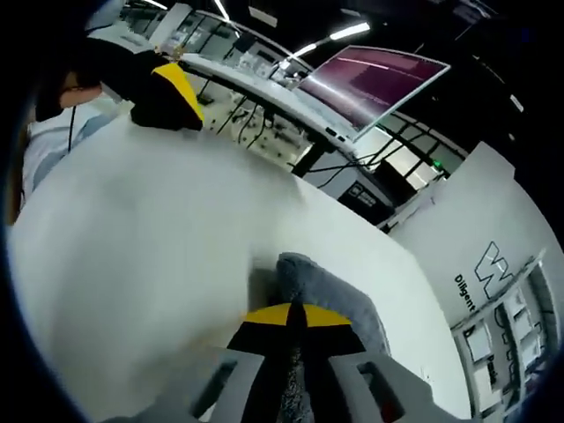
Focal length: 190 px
* **range to point [169, 213]:** 0.14 metres
* **depth at point [181, 233]:** 0.14 metres
* **point [380, 267] z-depth:** 0.38 metres
* **which nearer point [437, 192] vs point [380, 279]:** point [380, 279]
